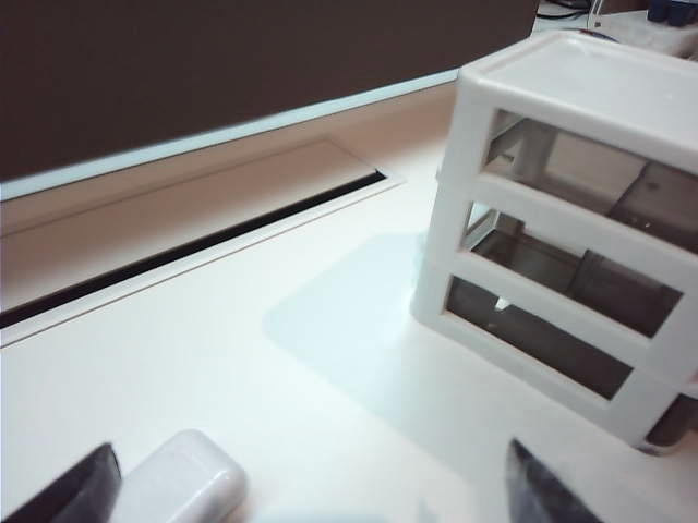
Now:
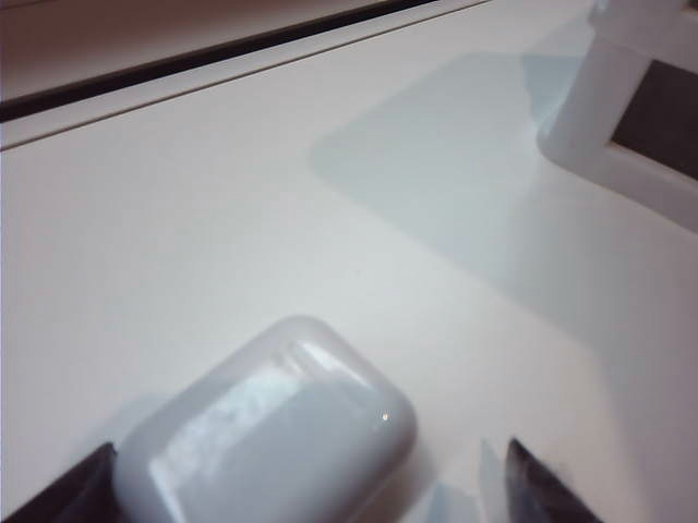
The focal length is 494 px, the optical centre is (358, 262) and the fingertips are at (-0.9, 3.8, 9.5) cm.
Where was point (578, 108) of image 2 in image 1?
[423, 292]
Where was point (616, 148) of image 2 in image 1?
[448, 316]
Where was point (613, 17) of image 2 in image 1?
[429, 251]
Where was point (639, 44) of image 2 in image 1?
[442, 265]
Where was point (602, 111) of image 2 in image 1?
[434, 296]
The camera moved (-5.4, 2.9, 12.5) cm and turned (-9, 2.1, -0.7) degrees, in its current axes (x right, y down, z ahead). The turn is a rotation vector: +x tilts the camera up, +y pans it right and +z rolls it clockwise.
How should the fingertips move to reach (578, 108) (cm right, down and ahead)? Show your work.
In image 1: (423, 292)
Lens distortion: small
Corrected for the turn = (423, 292) rotated by (9, -2.1, 0.7) degrees = (405, 215)
Parallax in x = 405 - 578 = -173 px
Pixels from centre = 405 - 358 = 47 px
Depth = (focal length × move right - pixels from centre × move ahead) / parallax = (494 × (-5.4) - 47 × 12.5) / (-173) = (-2667.6 - 587.5) / (-173) = -3255.1 / (-173) = 18.8 cm
Right of the camera = (x - centre x) × depth / focal length = (578 - 358) × 18.8 / 494 = 8.4 cm
Down from the camera = (y - centre y) × depth / focal length = (108 - 262) × 18.8 / 494 = -5.9 cm
Offset = (right, down, depth) - fingertips = (8.4, -5.9, 18.8) - (-0.9, 3.8, 9.5) = (9.3, -9.7, 9.3) cm
Between the fingers? no
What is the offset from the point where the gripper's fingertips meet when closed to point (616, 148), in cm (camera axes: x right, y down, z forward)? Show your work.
In image 1: (448, 316)
Lens distortion: small
Corrected for the turn = (448, 316) rotated by (9, -2.1, 0.7) degrees = (429, 239)
Parallax in x = 429 - 616 = -187 px
Pixels from centre = 429 - 358 = 71 px
Depth = (focal length × move right - pixels from centre × move ahead) / parallax = (494 × (-5.4) - 71 × 12.5) / (-187) = (-2667.6 - 887.5) / (-187) = -3555.1 / (-187) = 19.0 cm
Right of the camera = (x - centre x) × depth / focal length = (616 - 358) × 19.0 / 494 = 9.9 cm
Down from the camera = (y - centre y) × depth / focal length = (148 - 262) × 19.0 / 494 = -4.4 cm
Offset = (right, down, depth) - fingertips = (9.9, -4.4, 19.0) - (-0.9, 3.8, 9.5) = (10.8, -8.2, 9.5) cm
Between the fingers? no
